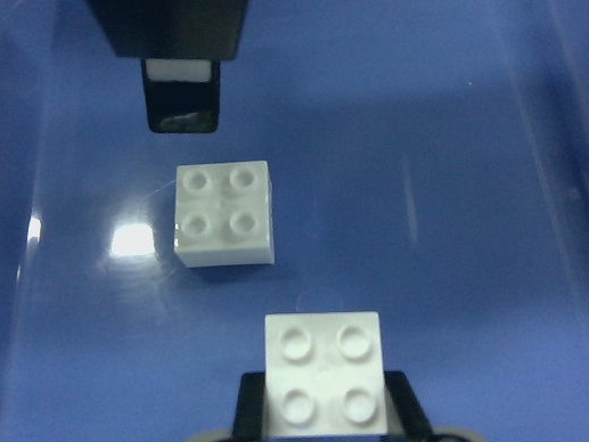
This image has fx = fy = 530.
- If a finger tracing straight across the picture must touch the loose white block at (223, 211) before the held white block at (322, 368), does it start from the left or right?
- left
- In a y-up frame laid over the photo, is the y component of the offset vector from the loose white block at (223, 211) toward the held white block at (322, 368) positive or negative?
- negative
- Pushed sideways the long way to the frame's border, which border does the blue tray at (465, 169) hit, right or left?
- left
- Which direction, right or left from the camera's perspective, does the held white block at (322, 368) travel if someone pushes it directly away from the loose white block at (223, 211)?
- right
